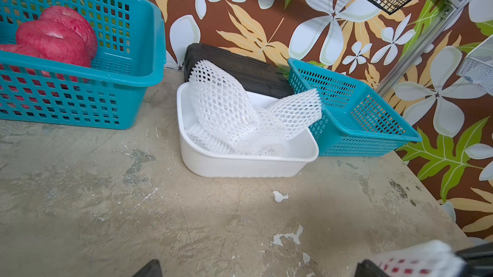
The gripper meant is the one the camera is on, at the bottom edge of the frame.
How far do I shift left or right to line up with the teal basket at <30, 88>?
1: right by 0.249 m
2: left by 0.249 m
2
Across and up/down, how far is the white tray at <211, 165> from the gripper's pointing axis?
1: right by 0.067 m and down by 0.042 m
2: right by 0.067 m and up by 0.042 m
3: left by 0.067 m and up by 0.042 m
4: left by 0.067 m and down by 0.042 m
4
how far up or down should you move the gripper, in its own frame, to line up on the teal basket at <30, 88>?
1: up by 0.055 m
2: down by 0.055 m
1
